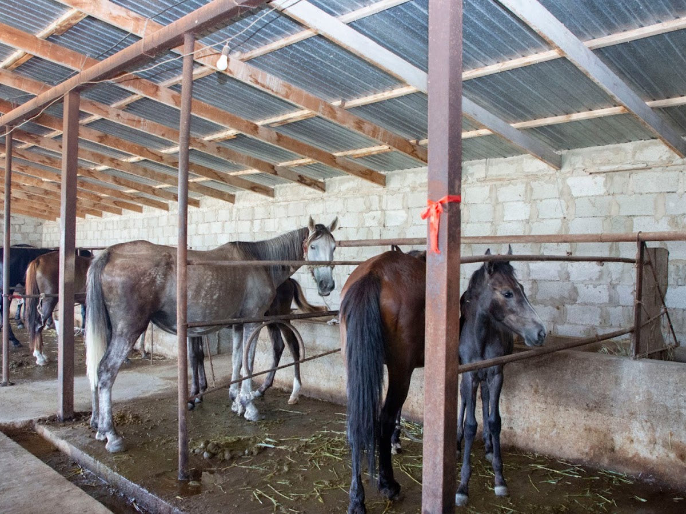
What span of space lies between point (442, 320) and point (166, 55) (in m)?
4.33

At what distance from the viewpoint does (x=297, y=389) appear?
5.31 meters

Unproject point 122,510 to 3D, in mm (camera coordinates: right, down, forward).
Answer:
(-1378, 1584, 3202)

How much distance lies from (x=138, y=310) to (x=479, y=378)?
273 centimetres

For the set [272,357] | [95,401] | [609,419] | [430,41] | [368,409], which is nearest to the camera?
[430,41]

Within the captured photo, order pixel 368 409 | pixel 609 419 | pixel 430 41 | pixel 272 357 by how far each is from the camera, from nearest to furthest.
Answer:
pixel 430 41, pixel 368 409, pixel 609 419, pixel 272 357

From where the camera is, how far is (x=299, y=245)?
5.44 m

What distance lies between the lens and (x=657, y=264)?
4.33 meters

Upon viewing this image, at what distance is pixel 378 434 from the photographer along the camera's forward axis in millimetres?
3055

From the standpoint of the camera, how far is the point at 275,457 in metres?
3.84

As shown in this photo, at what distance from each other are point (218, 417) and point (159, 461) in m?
1.11

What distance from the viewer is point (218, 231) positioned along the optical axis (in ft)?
36.6

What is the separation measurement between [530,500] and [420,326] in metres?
1.24

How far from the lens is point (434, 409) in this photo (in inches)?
78.5

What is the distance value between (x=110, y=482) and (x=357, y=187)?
19.4 feet

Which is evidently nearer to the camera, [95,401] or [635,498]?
[635,498]

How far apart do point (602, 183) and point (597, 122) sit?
2.77 feet

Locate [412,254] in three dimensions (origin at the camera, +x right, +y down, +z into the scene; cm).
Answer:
(58, -2, 435)

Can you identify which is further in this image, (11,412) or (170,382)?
(170,382)

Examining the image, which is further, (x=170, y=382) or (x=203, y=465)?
(x=170, y=382)

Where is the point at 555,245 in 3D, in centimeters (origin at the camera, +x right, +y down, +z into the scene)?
(260, -14, 642)

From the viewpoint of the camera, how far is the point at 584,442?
3.72 metres

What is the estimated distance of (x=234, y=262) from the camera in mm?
3669
